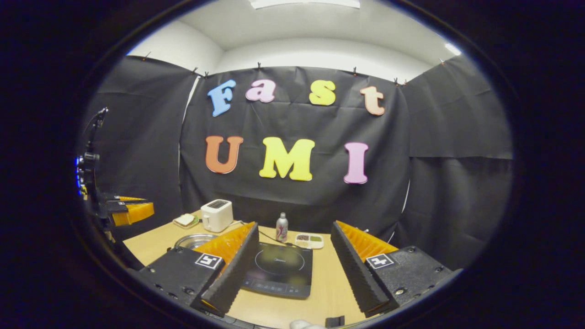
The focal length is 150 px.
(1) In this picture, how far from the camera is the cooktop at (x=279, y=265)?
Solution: 0.470 metres.
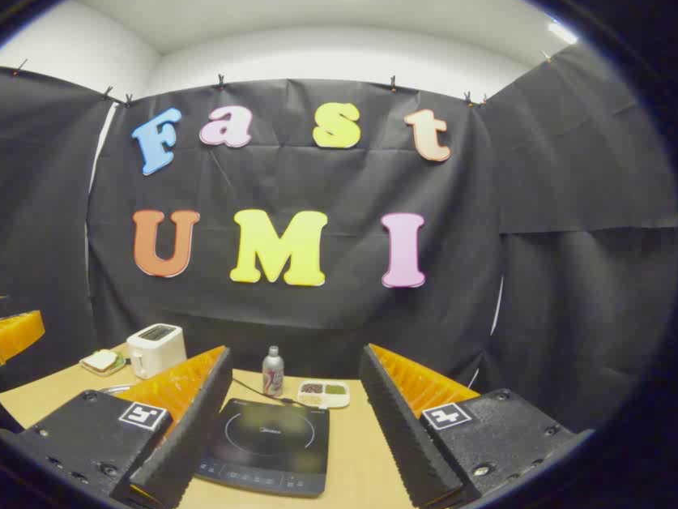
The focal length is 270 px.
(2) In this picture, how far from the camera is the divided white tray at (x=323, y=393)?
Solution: 0.713 metres.
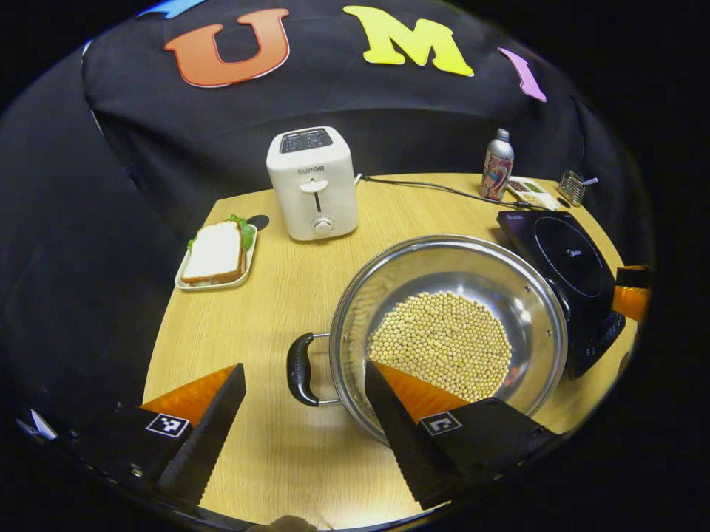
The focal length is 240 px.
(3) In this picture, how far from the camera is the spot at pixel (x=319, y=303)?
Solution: 0.301 metres.
